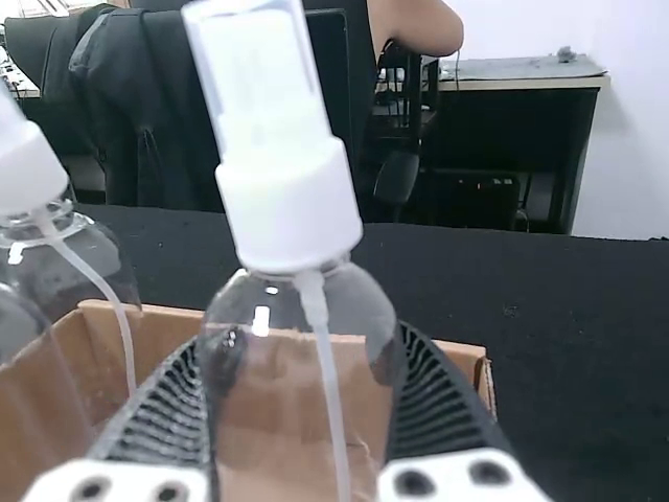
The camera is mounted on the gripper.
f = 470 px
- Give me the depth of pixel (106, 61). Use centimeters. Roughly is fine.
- In camera coordinates, pixel (106, 61) has a depth of 57 centimeters.
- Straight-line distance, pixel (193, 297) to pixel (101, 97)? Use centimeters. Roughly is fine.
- Taking depth into account, pixel (193, 297) and pixel (101, 97) are 44 centimeters apart.
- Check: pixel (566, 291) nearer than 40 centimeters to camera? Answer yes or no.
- yes
